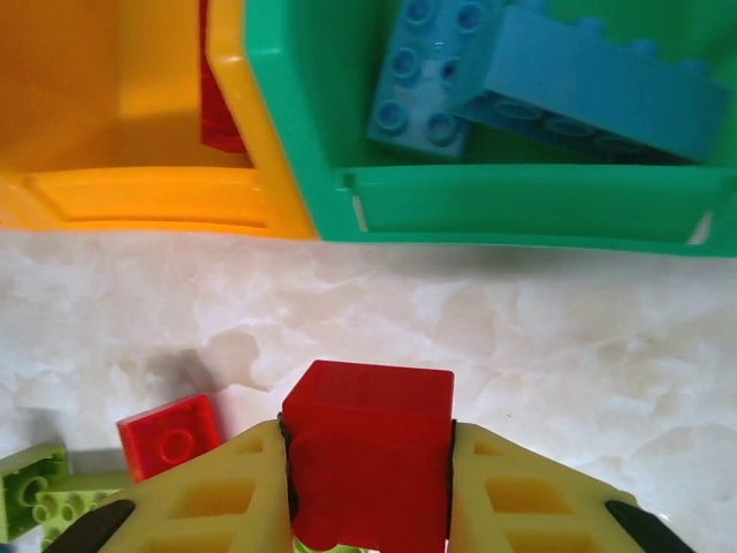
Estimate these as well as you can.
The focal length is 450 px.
From this vantage point, how far off is the red brick seen at (369, 416)?

3.2 inches

How far is the green bin seen at (518, 203) from where the picture was taken?

4.7 inches

Estimate how far from the lens point (100, 290) is.

8.4 inches

Can you tell how far point (173, 278) is from the camera?

8.0 inches

How far is the orange bin seen at (138, 196) from where the picture was taken?

6.0 inches

Let me know the depth of the counter seen at (553, 323).

6.2 inches

What's the range from the camera to point (274, 263)?

7.4 inches

